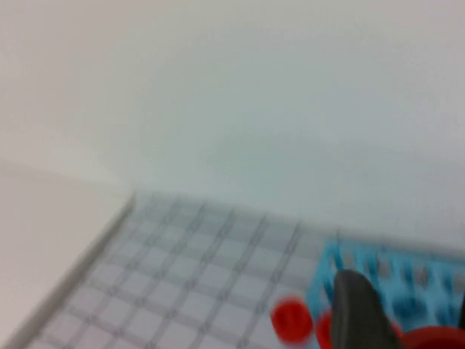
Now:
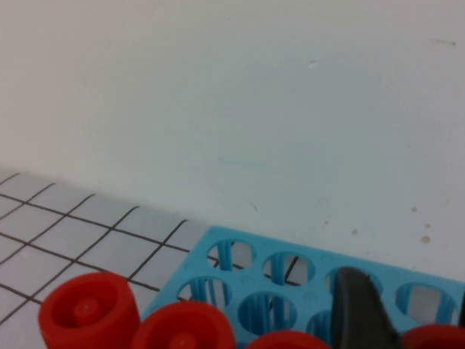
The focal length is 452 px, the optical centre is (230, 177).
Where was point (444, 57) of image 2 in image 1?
[461, 134]
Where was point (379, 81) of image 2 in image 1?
[424, 145]
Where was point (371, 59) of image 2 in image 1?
[417, 134]
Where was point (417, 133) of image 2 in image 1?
[453, 172]
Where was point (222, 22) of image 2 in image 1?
[319, 115]
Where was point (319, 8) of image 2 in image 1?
[380, 109]
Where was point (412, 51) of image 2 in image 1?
[442, 131]
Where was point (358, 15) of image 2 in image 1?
[405, 113]
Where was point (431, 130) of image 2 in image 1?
[462, 170]
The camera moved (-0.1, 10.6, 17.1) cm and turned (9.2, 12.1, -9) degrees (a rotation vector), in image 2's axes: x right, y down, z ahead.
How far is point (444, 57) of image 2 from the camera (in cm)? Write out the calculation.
Same point in image 1: (461, 134)
Lens distortion: small
With the camera's turn undone = (461, 134) rotated by (-9.2, -12.1, 9) degrees = (350, 234)
Disparity in y = 234 - 57 = 177 px
Pixels from centre = 234 - 177 = 57 px
Depth = (focal length * move down - pixels from centre * move ahead) / disparity = (452 * 10.6 - 57 * 17.1) / 177 = (4791.2 - 974.7) / 177 = 3816.5 / 177 = 21.6 cm
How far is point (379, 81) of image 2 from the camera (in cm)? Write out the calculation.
Same point in image 1: (424, 145)
Lens distortion: small
With the camera's turn undone = (424, 145) rotated by (-9.2, -12.1, 9) degrees = (317, 239)
Disparity in y = 239 - 81 = 158 px
Pixels from centre = 239 - 177 = 62 px
Depth = (focal length * move down - pixels from centre * move ahead) / disparity = (452 * 10.6 - 62 * 17.1) / 158 = (4791.2 - 1060.2) / 158 = 3731 / 158 = 23.6 cm
